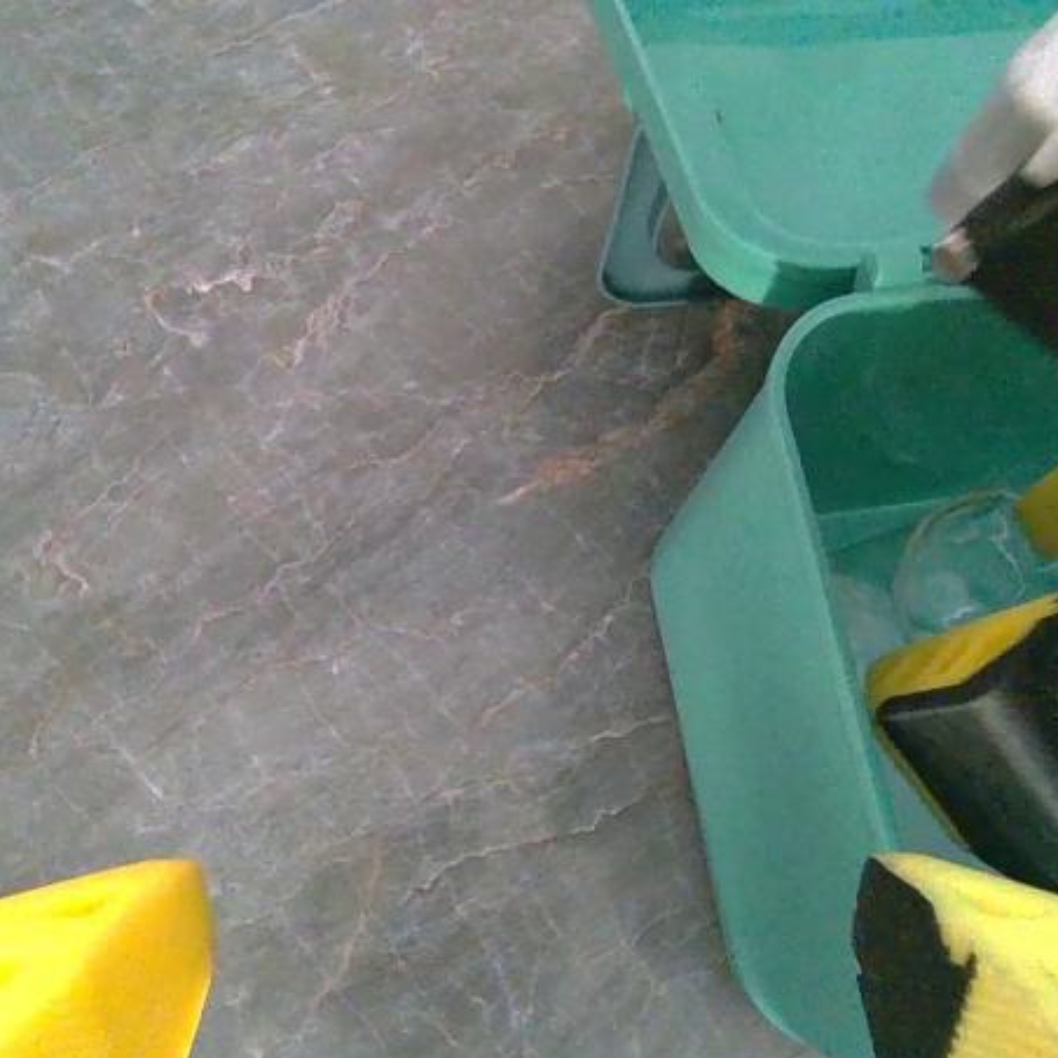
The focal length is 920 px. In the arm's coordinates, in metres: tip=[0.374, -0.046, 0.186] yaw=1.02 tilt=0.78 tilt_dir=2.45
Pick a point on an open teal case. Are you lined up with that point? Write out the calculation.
Open teal case: pixel (731, 679)
Going straight down, the gripper lands at: (448, 879)
Error right in the image ≈ 0.062 m
Error up in the image ≈ 0.044 m
Image right, in the arm's axes = (cos(yaw), sin(yaw)) = (cos(1.02), sin(1.02)) = (0.523, 0.852)
Image up, in the arm's axes = (-sin(yaw), cos(yaw)) = (-0.852, 0.523)
Move = error right · image right + error up · image up = 0.062 · (0.523, 0.852) + 0.044 · (-0.852, 0.523) = (-0.005, 0.076) m
Goal = tip + move = (0.374, -0.046) + (-0.005, 0.076) = (0.369, 0.030) m
Distance to move = √((-0.005)² + 0.076²) = 0.076 m
Lined up (within 0.02 m)? 0.076 ≥ 0.02, so no
